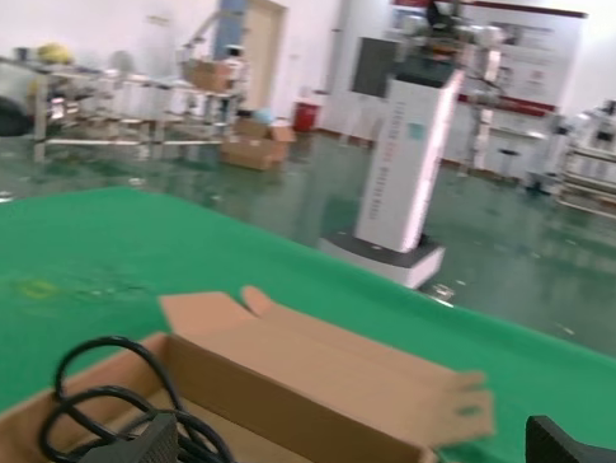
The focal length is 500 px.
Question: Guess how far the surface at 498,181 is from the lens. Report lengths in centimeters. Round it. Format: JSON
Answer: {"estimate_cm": 623}

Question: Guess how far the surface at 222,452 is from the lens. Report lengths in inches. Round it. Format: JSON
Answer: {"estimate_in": 13}

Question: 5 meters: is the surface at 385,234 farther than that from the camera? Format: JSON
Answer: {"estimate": false}

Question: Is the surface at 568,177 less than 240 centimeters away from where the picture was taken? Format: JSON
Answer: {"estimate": false}

